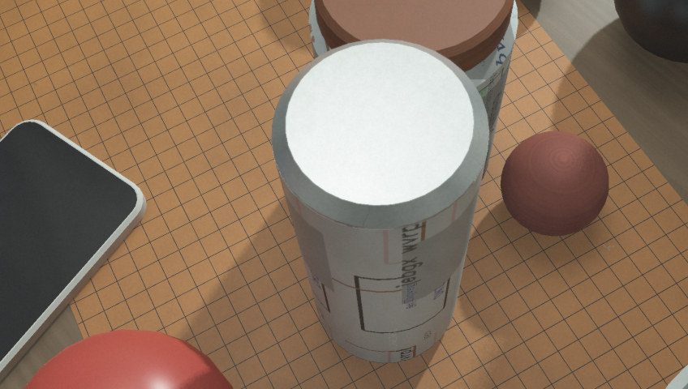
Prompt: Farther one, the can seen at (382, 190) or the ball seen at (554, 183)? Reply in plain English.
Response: The ball is further away.

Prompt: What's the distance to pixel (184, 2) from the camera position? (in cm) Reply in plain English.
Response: About 38.7 cm from the camera.

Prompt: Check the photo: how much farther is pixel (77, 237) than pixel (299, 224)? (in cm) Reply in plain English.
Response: The gap is 11.4 cm.

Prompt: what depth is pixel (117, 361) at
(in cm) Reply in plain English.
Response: About 24.7 cm from the camera.

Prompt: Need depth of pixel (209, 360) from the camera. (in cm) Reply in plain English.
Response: Roughly 27.0 cm from the viewpoint.

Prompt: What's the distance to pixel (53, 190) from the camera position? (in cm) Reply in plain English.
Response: I'd say 33.8 cm.

